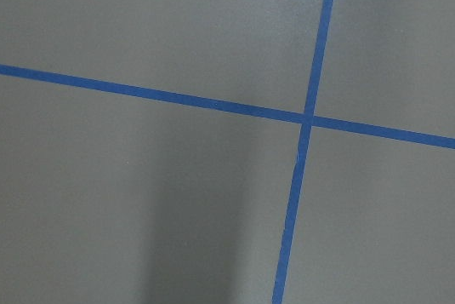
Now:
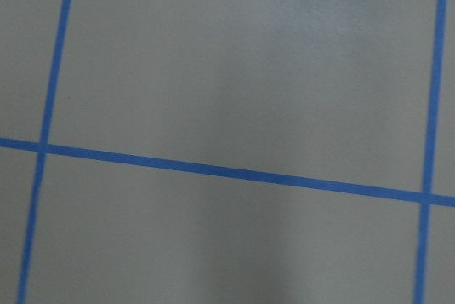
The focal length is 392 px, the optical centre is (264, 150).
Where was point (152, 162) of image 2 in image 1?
[38, 75]
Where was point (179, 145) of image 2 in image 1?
[67, 59]
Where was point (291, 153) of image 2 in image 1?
[179, 71]
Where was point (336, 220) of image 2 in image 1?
[220, 140]
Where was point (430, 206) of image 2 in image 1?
[313, 128]
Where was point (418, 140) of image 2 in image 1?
[305, 64]
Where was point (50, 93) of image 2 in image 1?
out of view
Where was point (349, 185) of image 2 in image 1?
[235, 105]
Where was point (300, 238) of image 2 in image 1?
[183, 156]
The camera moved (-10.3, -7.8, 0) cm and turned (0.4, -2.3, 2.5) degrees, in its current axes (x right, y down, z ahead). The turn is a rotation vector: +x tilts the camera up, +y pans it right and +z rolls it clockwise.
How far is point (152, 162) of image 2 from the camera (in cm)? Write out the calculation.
Match in image 1: (38, 75)
Lens distortion: small
With the camera's turn undone = (38, 75) rotated by (-0.4, 2.3, -2.5) degrees = (56, 89)
Parallax in x = 56 - 152 = -96 px
Pixels from centre = 56 - 264 = -208 px
Depth = (focal length * move right - pixels from centre * move ahead) / parallax = (392 * (-10.3) - (-208) * 0) / (-96) = (-4037.6 - 0) / (-96) = -4037.6 / (-96) = 42.1 cm
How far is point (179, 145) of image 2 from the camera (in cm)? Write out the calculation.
Match in image 1: (67, 59)
Lens distortion: small
With the camera's turn undone = (67, 59) rotated by (-0.4, 2.3, -2.5) degrees = (83, 72)
Parallax in x = 83 - 179 = -96 px
Pixels from centre = 83 - 264 = -181 px
Depth = (focal length * move right - pixels from centre * move ahead) / parallax = (392 * (-10.3) - (-181) * 0) / (-96) = (-4037.6 - 0) / (-96) = -4037.6 / (-96) = 42.1 cm
